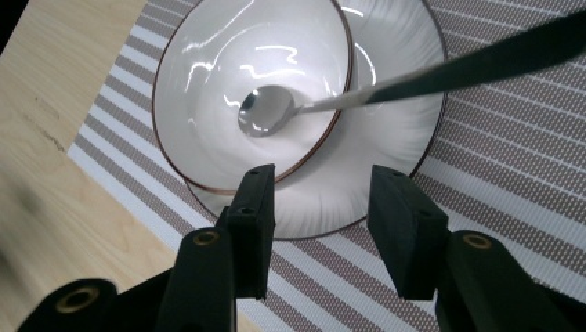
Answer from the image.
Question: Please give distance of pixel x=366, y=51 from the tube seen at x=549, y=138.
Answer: Not visible.

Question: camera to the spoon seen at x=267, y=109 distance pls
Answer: About 190 mm.

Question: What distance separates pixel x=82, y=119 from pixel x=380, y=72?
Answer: About 297 mm.

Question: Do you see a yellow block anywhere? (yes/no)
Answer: No.

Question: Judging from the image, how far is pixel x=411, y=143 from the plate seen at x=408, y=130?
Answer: About 9 mm.

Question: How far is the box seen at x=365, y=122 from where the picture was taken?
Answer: Not found.

